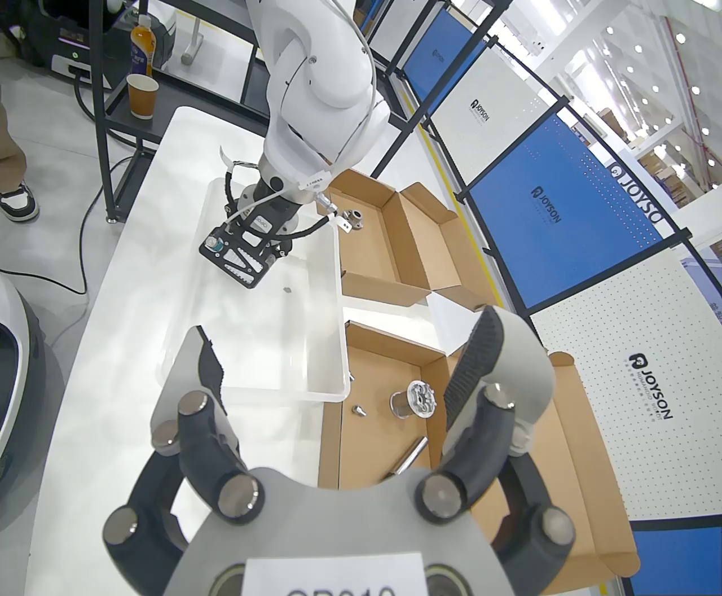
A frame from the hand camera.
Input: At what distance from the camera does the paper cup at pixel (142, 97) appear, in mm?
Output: It's 630 millimeters away.
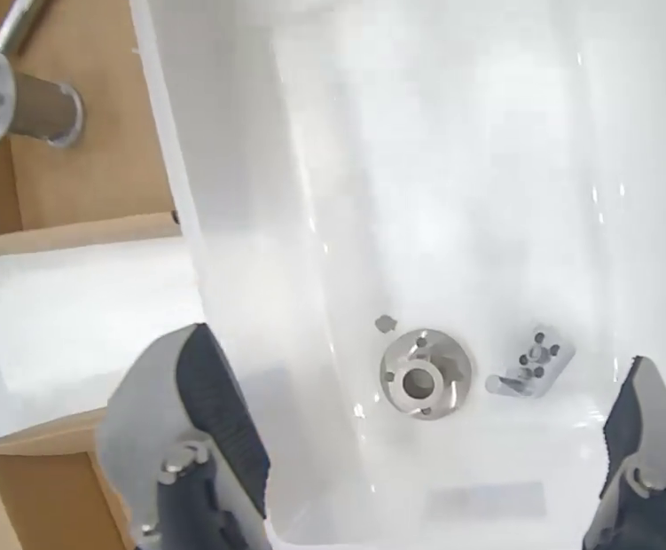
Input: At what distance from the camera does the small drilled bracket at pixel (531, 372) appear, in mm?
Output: It's 224 millimeters away.
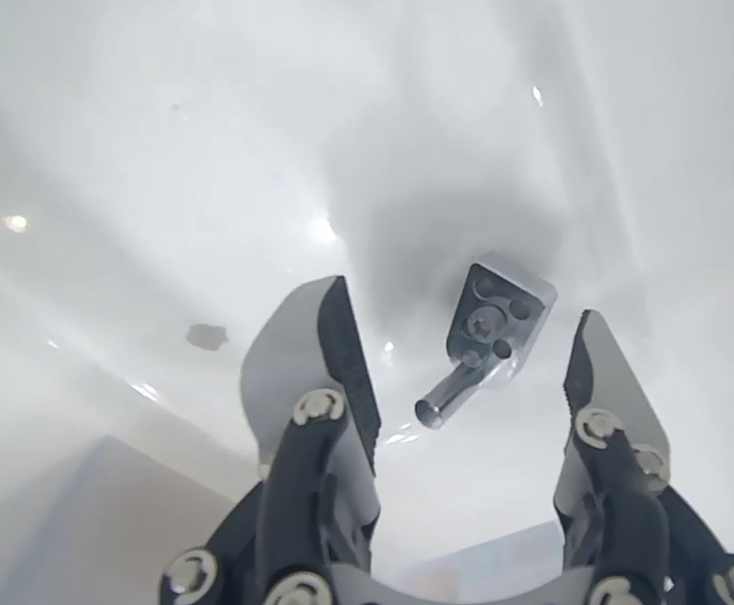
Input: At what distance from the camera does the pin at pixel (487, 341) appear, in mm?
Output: It's 121 millimeters away.
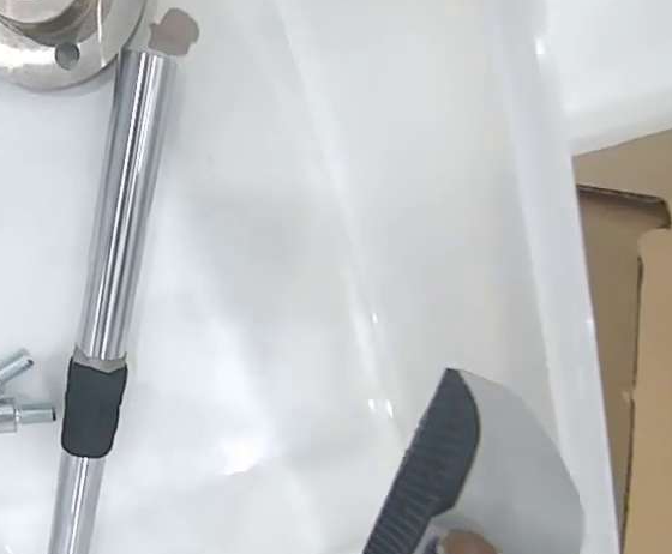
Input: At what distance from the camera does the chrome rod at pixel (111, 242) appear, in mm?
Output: It's 172 millimeters away.
